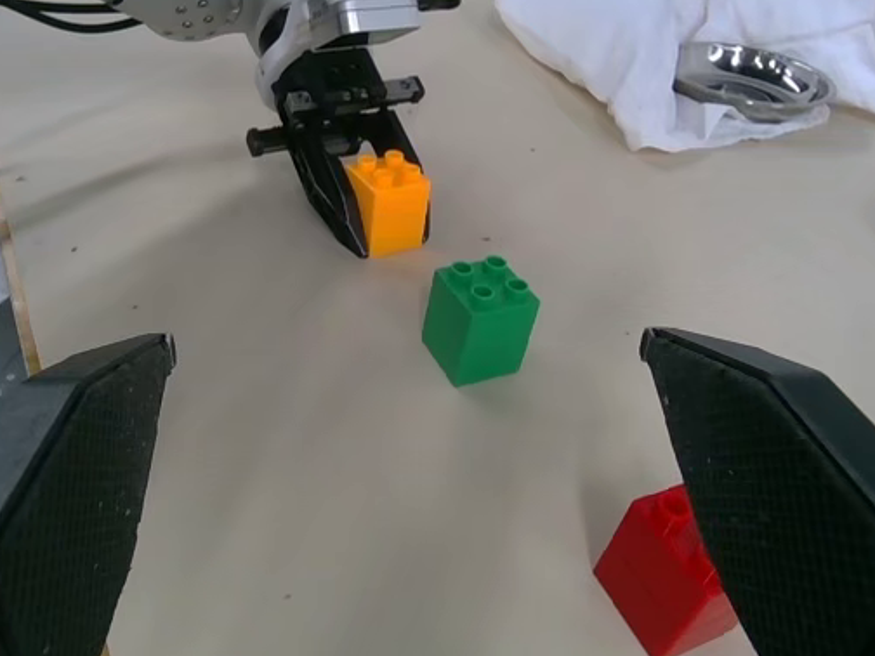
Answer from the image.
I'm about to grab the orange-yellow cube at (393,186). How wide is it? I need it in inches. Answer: Somewhere near 1.4 inches.
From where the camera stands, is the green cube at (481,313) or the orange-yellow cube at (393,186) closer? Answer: The green cube, by the look of it.
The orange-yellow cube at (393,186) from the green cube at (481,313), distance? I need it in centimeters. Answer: 9.8 centimeters or so.
